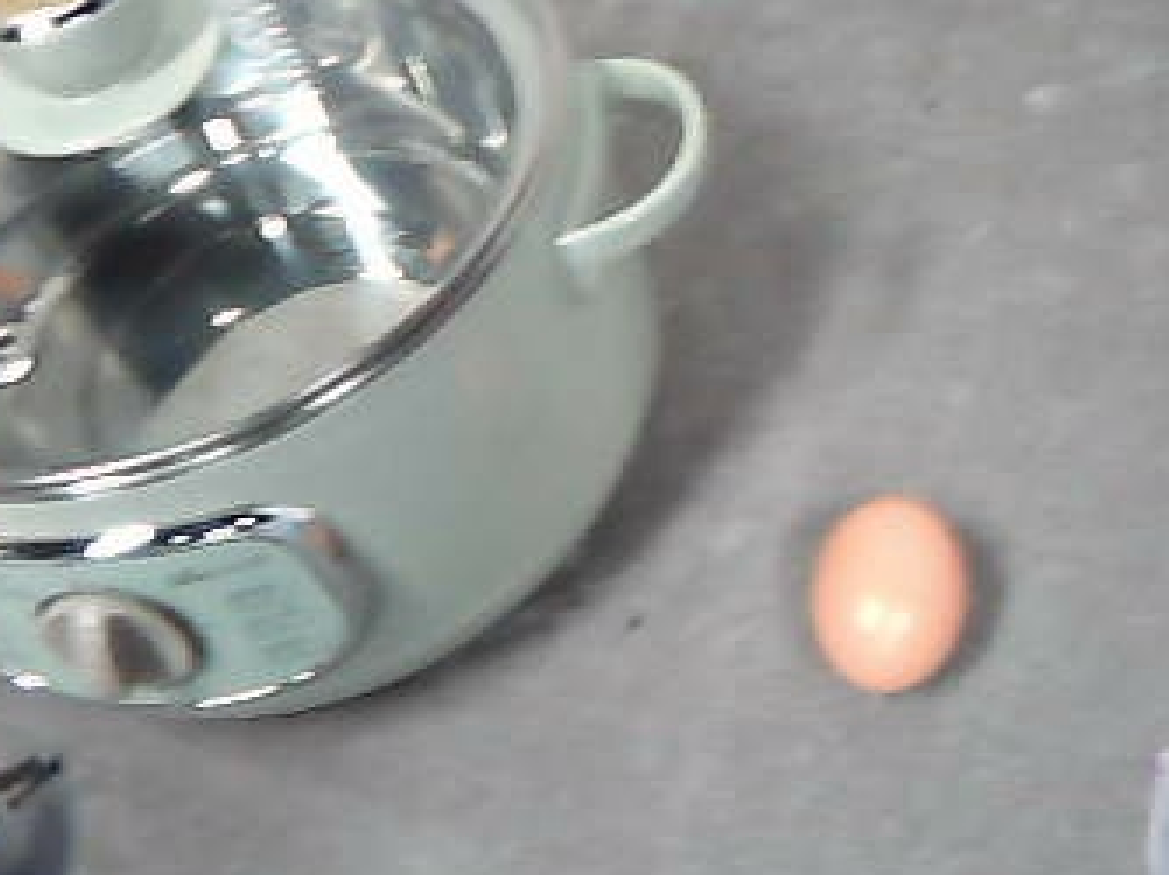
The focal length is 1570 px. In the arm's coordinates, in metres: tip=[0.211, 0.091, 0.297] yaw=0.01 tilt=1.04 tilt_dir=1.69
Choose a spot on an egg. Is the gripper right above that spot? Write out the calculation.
Egg: at (890, 586)
Where the gripper would land: below the image
Gap right in the image ~ 0.024 m
Gap up in the image ~ 0.184 m
Image right, in the arm's axes = (cos(yaw), sin(yaw)) = (cos(0.01), sin(0.01)) = (1.000, 0.010)
Image up, in the arm's axes = (-sin(yaw), cos(yaw)) = (-0.010, 1.000)
Move = gap right * image right + gap up * image up = 0.024 * (1.000, 0.010) + 0.184 * (-0.010, 1.000) = (0.022, 0.184) m
Target = tip + move = (0.211, 0.091) + (0.022, 0.184) = (0.233, 0.275) m
Distance to move = sqrt(0.022**2 + 0.184**2) = 0.185 m
Lined up (within 0.02 m)? 0.185 >= 0.02, so no
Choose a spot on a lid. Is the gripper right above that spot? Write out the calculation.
Lid: at (176, 166)
Where the gripper would land: below the image
Gap right in the image ~ -0.192 m
Gap up in the image ~ 0.337 m
Image right, in the arm's axes = (cos(yaw), sin(yaw)) = (cos(0.01), sin(0.01)) = (1.000, 0.010)
Image up, in the arm's axes = (-sin(yaw), cos(yaw)) = (-0.010, 1.000)
Move = gap right * image right + gap up * image up = -0.192 * (1.000, 0.010) + 0.337 * (-0.010, 1.000) = (-0.195, 0.335) m
Target = tip + move = (0.211, 0.091) + (-0.195, 0.335) = (0.016, 0.426) m
Distance to move = sqrt((-0.195)**2 + 0.335**2) = 0.388 m
Lined up (within 0.02 m)? 0.388 >= 0.02, so no
